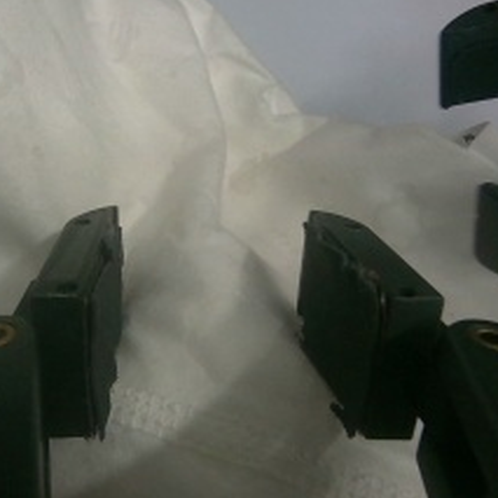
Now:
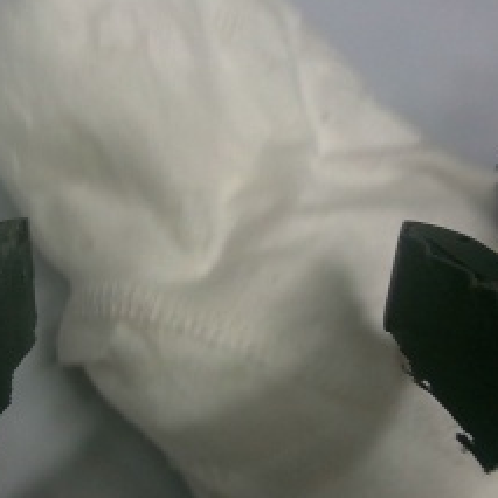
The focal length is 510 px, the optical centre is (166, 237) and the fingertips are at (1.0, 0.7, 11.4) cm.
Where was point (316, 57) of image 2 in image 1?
[228, 53]
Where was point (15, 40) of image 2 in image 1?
out of view
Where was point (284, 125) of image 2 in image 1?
[195, 134]
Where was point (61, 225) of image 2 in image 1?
out of view
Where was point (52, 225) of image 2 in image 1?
out of view
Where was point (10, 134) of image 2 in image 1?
out of view
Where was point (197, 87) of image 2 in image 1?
[84, 113]
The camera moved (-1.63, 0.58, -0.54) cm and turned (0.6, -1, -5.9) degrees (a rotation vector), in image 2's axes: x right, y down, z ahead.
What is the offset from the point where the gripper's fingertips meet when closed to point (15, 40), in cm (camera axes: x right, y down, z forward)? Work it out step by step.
In image 1: out of view, so can't triangulate
Estimated depth ~ 9.4 cm
Right of the camera = (x - centre x) * depth / focal length = (15 - 166) * 9.4 / 510 = -2.8 cm
Down from the camera = (y - centre y) * depth / focal length = (40 - 237) * 9.4 / 510 = -3.6 cm
From the fingertips = (right, down, depth) - fingertips = (-2.8, -3.6, 9.4) - (1.0, 0.7, 11.4) = (-3.8, -4.3, -2.0) cm
Between the fingers? no
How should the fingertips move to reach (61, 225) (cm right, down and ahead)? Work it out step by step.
In image 1: out of view, so can't triangulate
Estimated depth ~ 10.2 cm
Right of the camera = (x - centre x) * depth / focal length = (61 - 166) * 10.2 / 510 = -2.1 cm
Down from the camera = (y - centre y) * depth / focal length = (225 - 237) * 10.2 / 510 = -0.2 cm
From the fingertips = (right, down, depth) - fingertips = (-2.1, -0.2, 10.2) - (1.0, 0.7, 11.4) = (-3.1, -0.9, -1.2) cm
Between the fingers? maybe
